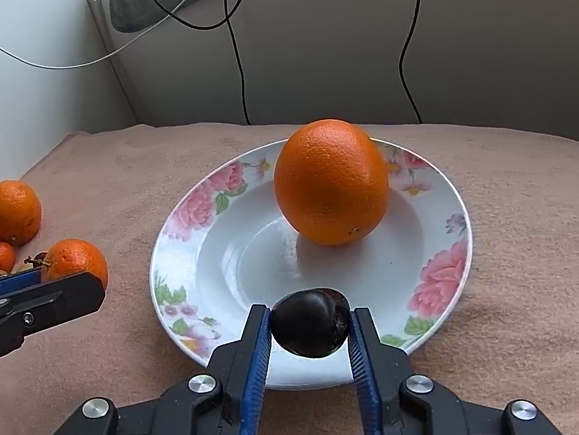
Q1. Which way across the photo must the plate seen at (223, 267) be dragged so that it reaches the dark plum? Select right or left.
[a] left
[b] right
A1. [b] right

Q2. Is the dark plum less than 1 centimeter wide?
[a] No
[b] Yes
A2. [a] No

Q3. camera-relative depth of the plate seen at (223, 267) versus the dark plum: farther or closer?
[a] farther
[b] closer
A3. [a] farther

